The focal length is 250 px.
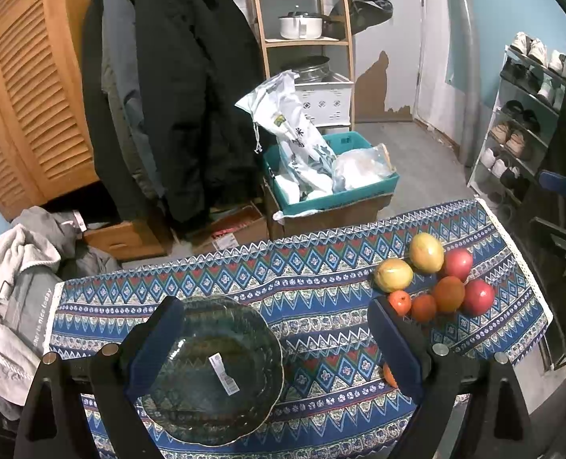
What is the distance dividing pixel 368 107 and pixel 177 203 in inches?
62.52

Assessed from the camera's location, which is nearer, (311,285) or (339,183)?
(311,285)

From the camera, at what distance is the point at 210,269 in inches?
17.63

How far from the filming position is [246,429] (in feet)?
0.762

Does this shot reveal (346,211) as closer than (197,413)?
No

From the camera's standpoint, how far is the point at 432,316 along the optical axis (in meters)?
0.341

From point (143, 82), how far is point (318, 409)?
2.210ft

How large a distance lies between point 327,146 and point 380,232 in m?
0.387

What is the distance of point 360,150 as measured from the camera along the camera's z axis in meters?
0.610

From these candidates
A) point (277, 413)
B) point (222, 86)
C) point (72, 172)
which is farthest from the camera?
point (72, 172)

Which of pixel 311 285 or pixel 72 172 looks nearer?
pixel 311 285

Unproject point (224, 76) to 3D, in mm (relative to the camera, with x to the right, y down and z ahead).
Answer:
(-138, -369, 492)

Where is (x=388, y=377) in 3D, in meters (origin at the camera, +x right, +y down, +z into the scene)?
(0.160, 0.221, 0.293)

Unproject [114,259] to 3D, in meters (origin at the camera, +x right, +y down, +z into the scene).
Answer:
(-0.704, 0.126, 0.843)

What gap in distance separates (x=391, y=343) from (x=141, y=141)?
1.973 ft

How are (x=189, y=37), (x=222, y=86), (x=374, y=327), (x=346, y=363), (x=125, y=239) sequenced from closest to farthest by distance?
(x=374, y=327)
(x=346, y=363)
(x=189, y=37)
(x=222, y=86)
(x=125, y=239)

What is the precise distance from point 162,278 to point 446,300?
0.526 m

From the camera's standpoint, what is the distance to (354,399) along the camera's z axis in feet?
0.905

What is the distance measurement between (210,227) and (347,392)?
707mm

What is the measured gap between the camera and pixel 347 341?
34.6cm

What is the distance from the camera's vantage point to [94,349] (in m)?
0.338

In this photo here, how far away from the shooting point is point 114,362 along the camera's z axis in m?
0.058

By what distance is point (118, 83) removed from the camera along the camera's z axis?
379mm
